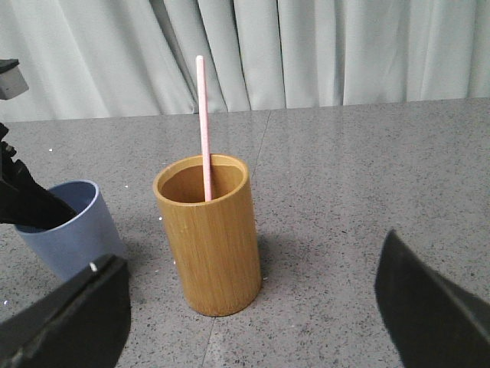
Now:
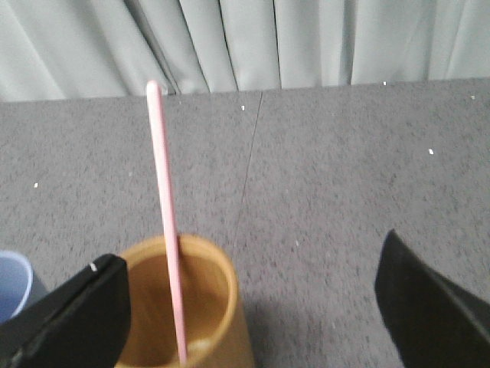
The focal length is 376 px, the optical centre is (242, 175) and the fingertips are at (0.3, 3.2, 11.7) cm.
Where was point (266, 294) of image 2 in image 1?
[269, 230]
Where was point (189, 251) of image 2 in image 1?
[217, 162]
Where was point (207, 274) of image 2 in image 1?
[227, 180]
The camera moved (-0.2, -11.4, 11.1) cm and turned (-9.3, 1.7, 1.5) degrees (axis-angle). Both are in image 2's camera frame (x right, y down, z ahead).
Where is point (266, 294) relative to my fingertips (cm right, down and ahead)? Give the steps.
Match in image 1: (269, 230)
Lens distortion: small
Corrected for the turn = (269, 230) rotated by (9.3, -1.7, -1.5) degrees = (258, 168)
Parallax in y = 168 - 294 = -126 px
Pixels from centre = 168 - 175 = -7 px
Depth = (focal length × move down - pixels from centre × move ahead) / parallax = (376 × (-11.4) - (-7) × 11.1) / (-126) = (-4286.4 - (-77.7)) / (-126) = -4208.7 / (-126) = 33.4 cm
Right of the camera = (x - centre x) × depth / focal length = (266 - 242) × 33.4 / 376 = 2.1 cm
Down from the camera = (y - centre y) × depth / focal length = (294 - 175) × 33.4 / 376 = 10.6 cm
From the fingertips = (right, down, depth) - fingertips = (2.1, 10.6, 33.4) - (0.3, 3.2, 11.7) = (1.8, 7.4, 21.7) cm
Between the fingers? no
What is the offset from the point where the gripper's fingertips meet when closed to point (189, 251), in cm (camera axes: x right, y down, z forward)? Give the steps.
Match in image 1: (217, 162)
Lens distortion: small
Corrected for the turn = (217, 162) rotated by (9.3, -1.7, -1.5) degrees = (204, 101)
Parallax in y = 101 - 251 = -150 px
Pixels from centre = 101 - 175 = -74 px
Depth = (focal length × move down - pixels from centre × move ahead) / parallax = (376 × (-11.4) - (-74) × 11.1) / (-150) = (-4286.4 - (-821.4)) / (-150) = -3465 / (-150) = 23.1 cm
Right of the camera = (x - centre x) × depth / focal length = (189 - 242) × 23.1 / 376 = -3.3 cm
Down from the camera = (y - centre y) × depth / focal length = (251 - 175) × 23.1 / 376 = 4.7 cm
From the fingertips = (right, down, depth) - fingertips = (-3.3, 4.7, 23.1) - (0.3, 3.2, 11.7) = (-3.6, 1.5, 11.4) cm
Between the fingers? no
